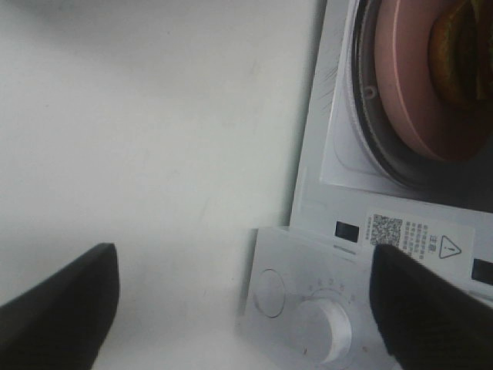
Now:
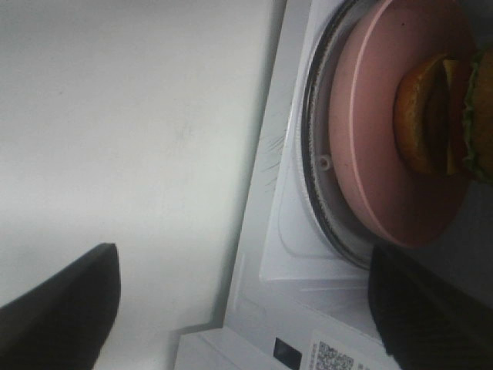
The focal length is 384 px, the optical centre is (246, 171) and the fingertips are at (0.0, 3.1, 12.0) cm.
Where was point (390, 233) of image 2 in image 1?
[430, 148]
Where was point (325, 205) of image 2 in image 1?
[372, 129]
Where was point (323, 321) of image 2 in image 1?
[376, 198]
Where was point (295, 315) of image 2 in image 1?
[352, 201]
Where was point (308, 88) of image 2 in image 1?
[356, 26]
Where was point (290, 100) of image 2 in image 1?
[341, 37]
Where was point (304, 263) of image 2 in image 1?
[356, 175]
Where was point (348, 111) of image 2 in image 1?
[392, 40]
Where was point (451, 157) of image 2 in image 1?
[479, 82]
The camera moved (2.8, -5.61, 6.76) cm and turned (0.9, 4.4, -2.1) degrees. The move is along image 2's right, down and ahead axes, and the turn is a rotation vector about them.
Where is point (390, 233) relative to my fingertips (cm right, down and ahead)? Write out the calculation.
Match in image 1: (430, 148)
Lens distortion: small
Corrected for the turn = (430, 148) rotated by (-0.9, -4.4, 2.1) degrees = (395, 161)
Shift in y = 161 - 233 = -72 px
Pixels from centre = 161 - 171 = -10 px
Depth = (focal length · move down - pixels from centre · move ahead) / shift = (384 · (-5.61) - (-10) · 6.76) / (-72) = (-2154.24 - (-67.6)) / (-72) = -2086.64 / (-72) = 29.0 cm
Right of the camera ≈ 10.7 cm
Down from the camera ≈ 4.6 cm
From the fingertips = (right, down, depth) - fingertips = (10.7, 4.6, 29.0) - (0.0, 3.1, 12.0) = (10.7, 1.5, 17.0) cm
Between the fingers? no
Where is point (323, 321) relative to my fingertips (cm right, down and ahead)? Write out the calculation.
Match in image 1: (376, 198)
Lens distortion: small
Corrected for the turn = (376, 198) rotated by (-0.9, -4.4, 2.1) degrees = (343, 208)
Shift in y = 208 - 321 = -113 px
Pixels from centre = 208 - 171 = 37 px
Depth = (focal length · move down - pixels from centre · move ahead) / shift = (384 · (-5.61) - 37 · 6.76) / (-113) = (-2154.24 - 250.12) / (-113) = -2404.36 / (-113) = 21.3 cm
Right of the camera = (x - centre x) · depth / focal length = (323 - 246) · 21.3 / 384 = 4.3 cm
Down from the camera = (y - centre y) · depth / focal length = (321 - 171) · 21.3 / 384 = 8.3 cm
From the fingertips = (right, down, depth) - fingertips = (4.3, 8.3, 21.3) - (0.0, 3.1, 12.0) = (4.3, 5.2, 9.3) cm
Between the fingers? no
